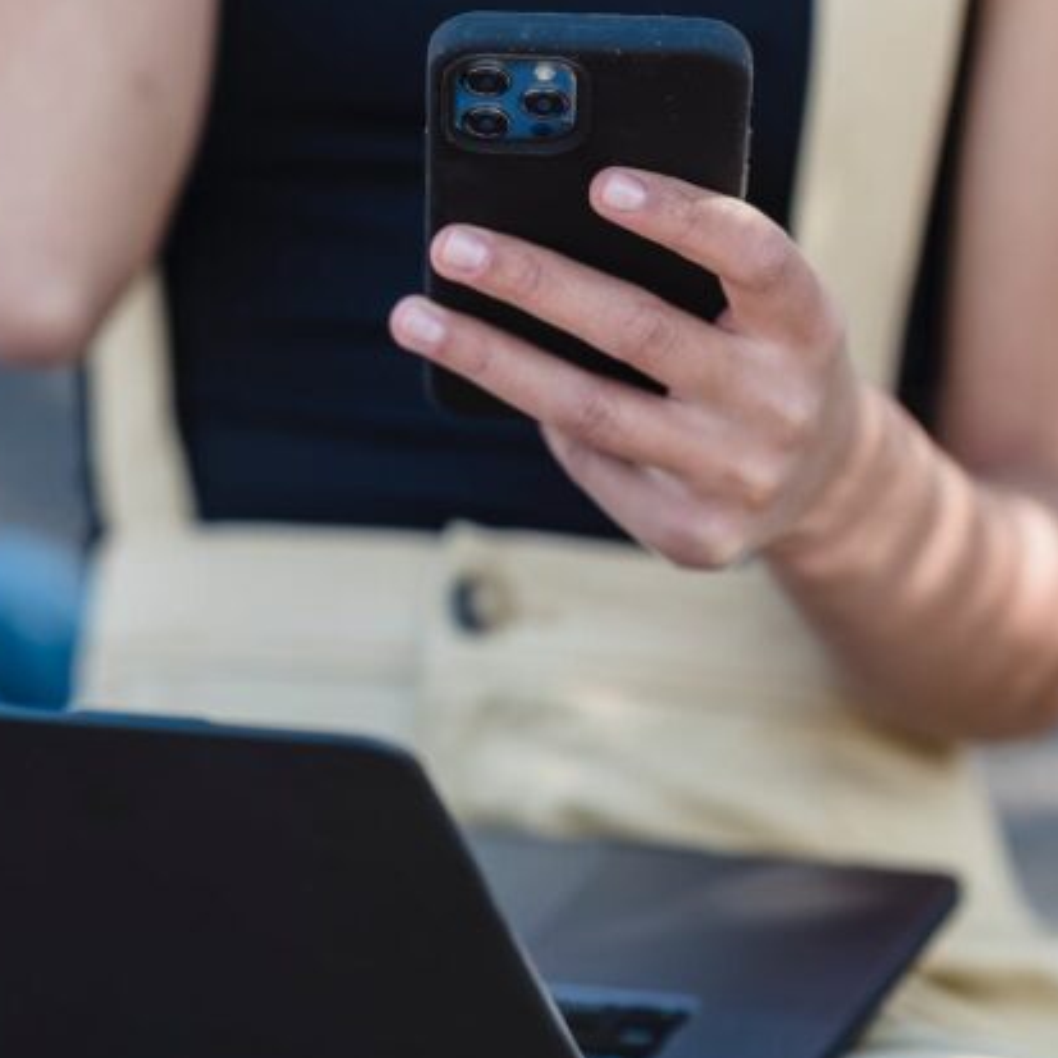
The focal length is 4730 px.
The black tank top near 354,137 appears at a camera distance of 144 centimetres.
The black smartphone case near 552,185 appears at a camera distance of 113 centimetres.
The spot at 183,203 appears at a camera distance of 148 centimetres.
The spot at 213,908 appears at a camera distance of 105 centimetres.
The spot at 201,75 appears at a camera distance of 144 centimetres.
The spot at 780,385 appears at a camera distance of 112 centimetres.
